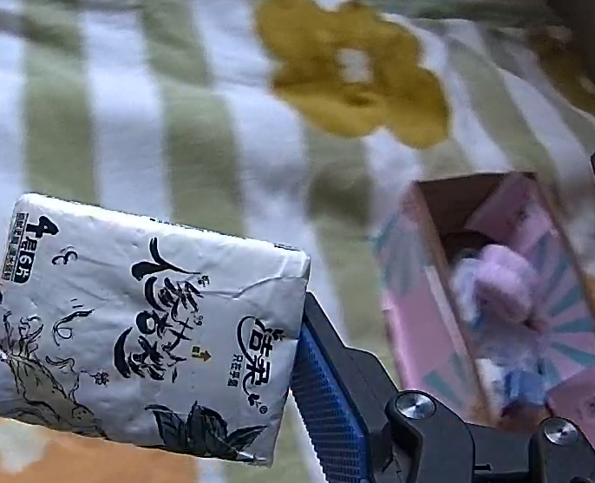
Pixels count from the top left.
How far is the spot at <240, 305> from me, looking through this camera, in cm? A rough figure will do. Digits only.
10
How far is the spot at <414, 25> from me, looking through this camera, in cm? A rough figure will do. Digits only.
72
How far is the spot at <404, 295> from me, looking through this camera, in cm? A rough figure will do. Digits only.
50
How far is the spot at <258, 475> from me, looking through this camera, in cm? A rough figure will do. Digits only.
41
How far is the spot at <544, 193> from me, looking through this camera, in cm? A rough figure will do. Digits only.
53
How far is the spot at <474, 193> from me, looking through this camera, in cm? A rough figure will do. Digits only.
54
